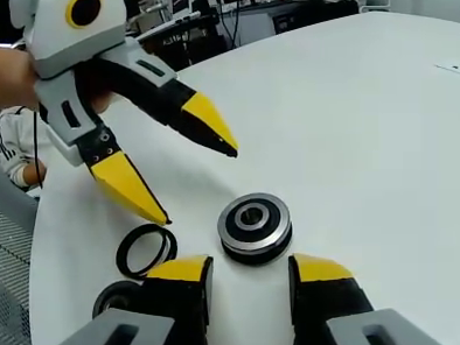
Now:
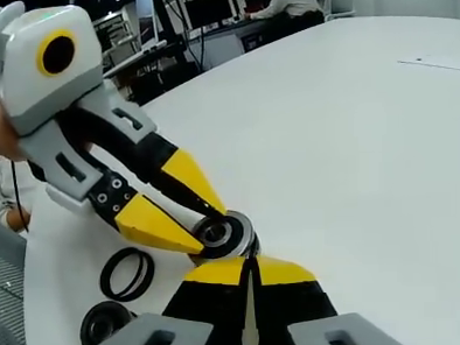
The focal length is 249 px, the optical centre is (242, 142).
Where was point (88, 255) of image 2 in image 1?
[107, 226]
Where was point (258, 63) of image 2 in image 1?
[292, 44]
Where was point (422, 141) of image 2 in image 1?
[455, 152]
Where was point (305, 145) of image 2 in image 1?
[342, 137]
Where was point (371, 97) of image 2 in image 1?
[409, 97]
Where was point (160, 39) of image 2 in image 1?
[194, 9]
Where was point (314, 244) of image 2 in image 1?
[347, 241]
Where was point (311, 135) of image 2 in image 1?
[348, 128]
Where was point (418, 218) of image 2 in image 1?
[446, 229]
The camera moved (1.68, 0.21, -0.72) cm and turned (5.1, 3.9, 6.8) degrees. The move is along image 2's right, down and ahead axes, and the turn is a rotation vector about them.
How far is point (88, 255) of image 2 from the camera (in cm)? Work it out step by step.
Match in image 1: (107, 226)
Lens distortion: too large to triangulate
Estimated depth ≈ 16.9 cm
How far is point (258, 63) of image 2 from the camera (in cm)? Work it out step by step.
Match in image 1: (292, 44)
Lens distortion: too large to triangulate
Estimated depth ≈ 54.4 cm
